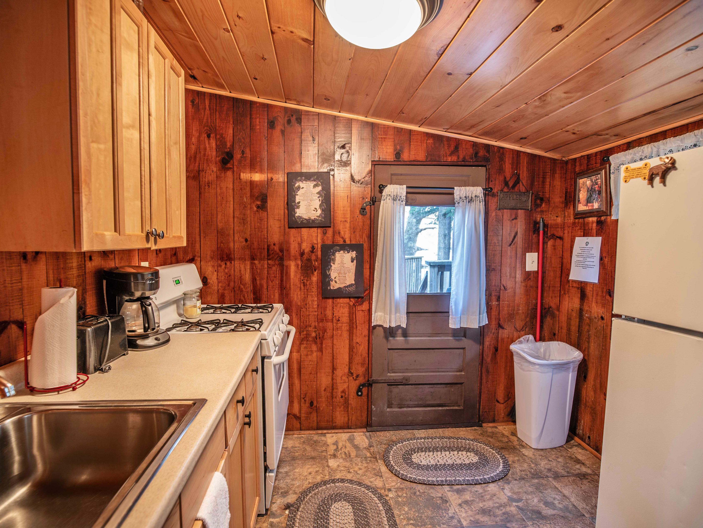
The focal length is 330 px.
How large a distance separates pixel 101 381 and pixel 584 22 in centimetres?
199

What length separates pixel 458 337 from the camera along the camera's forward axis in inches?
97.5

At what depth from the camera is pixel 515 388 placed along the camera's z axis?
239cm

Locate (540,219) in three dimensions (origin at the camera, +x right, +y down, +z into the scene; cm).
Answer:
(141, -33, 253)

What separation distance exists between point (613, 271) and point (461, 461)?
5.06 feet

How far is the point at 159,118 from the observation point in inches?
50.8

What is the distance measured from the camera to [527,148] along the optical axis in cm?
245

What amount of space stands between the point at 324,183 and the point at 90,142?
5.03 feet

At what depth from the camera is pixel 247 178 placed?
2.25 metres

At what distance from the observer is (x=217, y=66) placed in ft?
5.84

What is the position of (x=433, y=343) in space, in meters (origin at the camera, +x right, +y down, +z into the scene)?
(0.60, 0.58, 2.45)

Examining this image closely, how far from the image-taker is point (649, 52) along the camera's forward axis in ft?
4.10

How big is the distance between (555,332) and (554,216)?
2.93 feet

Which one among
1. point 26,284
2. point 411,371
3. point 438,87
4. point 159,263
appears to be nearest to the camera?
point 26,284

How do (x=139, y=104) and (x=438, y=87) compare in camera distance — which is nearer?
(x=139, y=104)

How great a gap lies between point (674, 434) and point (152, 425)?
168cm

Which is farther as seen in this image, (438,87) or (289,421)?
(289,421)

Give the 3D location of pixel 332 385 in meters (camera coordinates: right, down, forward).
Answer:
(-0.14, 0.89, 2.40)

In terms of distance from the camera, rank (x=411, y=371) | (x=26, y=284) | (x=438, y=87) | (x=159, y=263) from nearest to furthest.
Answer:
(x=26, y=284) → (x=438, y=87) → (x=159, y=263) → (x=411, y=371)

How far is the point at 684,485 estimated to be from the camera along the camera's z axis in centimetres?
114

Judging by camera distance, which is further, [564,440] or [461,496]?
[564,440]

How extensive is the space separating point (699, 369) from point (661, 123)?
4.71ft

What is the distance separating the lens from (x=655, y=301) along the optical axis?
4.09 ft
